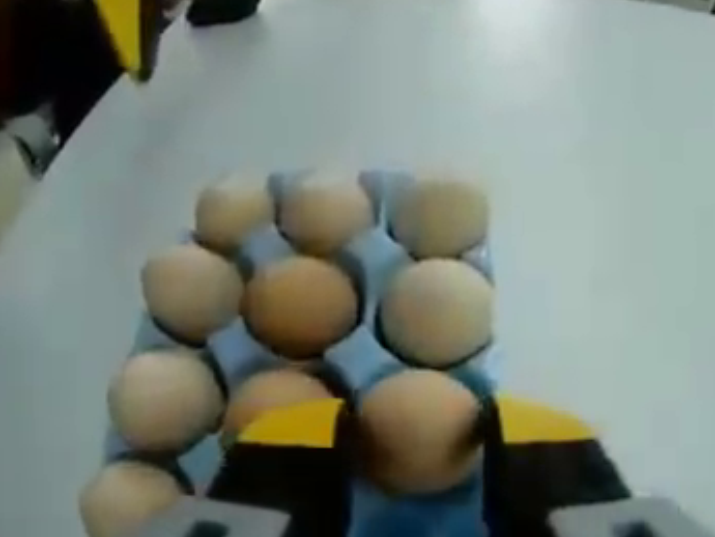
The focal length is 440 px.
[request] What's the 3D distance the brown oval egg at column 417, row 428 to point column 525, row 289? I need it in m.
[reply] Somewhere around 0.111m.
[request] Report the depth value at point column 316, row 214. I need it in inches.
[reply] Around 7.0in.
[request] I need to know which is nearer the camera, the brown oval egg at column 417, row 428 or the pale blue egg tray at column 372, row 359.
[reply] It's the brown oval egg.
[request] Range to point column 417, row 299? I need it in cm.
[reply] It's roughly 15.0cm from the lens.
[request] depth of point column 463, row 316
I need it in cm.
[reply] Roughly 14.2cm from the viewpoint.
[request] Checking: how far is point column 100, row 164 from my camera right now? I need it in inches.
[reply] I'd say 12.0in.
